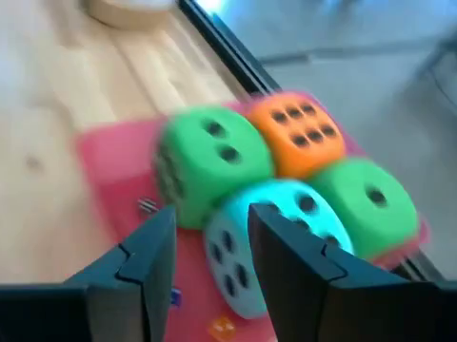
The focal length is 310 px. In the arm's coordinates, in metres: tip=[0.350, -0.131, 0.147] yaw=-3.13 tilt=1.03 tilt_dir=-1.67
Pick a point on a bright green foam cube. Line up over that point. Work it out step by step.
Bright green foam cube: at (212, 160)
Spot straight below the gripper: (163, 321)
Error right in the picture ~ 0.022 m
Error up in the picture ~ 0.095 m
Picture right, in the arm's axes = (cos(yaw), sin(yaw)) = (cos(-3.13), sin(-3.13)) = (-1.000, -0.012)
Picture up, in the arm's axes = (-sin(yaw), cos(yaw)) = (0.012, -1.000)
Move = error right * picture right + error up * picture up = 0.022 * (-1.000, -0.012) + 0.095 * (0.012, -1.000) = (-0.021, -0.095) m
New position = tip + move = (0.350, -0.131) + (-0.021, -0.095) = (0.329, -0.226) m
Length of the move = sqrt((-0.021)**2 + (-0.095)**2) = 0.097 m
Lined up before moving (within 0.02 m)? 0.097 >= 0.02, so no
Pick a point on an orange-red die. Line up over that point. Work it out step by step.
Orange-red die: at (297, 127)
Spot straight below the gripper: (163, 321)
Error right in the picture ~ 0.102 m
Error up in the picture ~ 0.145 m
Picture right, in the arm's axes = (cos(yaw), sin(yaw)) = (cos(-3.13), sin(-3.13)) = (-1.000, -0.012)
Picture up, in the arm's axes = (-sin(yaw), cos(yaw)) = (0.012, -1.000)
Move = error right * picture right + error up * picture up = 0.102 * (-1.000, -0.012) + 0.145 * (0.012, -1.000) = (-0.100, -0.146) m
New position = tip + move = (0.350, -0.131) + (-0.100, -0.146) = (0.250, -0.277) m
Length of the move = sqrt((-0.100)**2 + (-0.146)**2) = 0.177 m
Lined up before moving (within 0.02 m)? 0.177 >= 0.02, so no
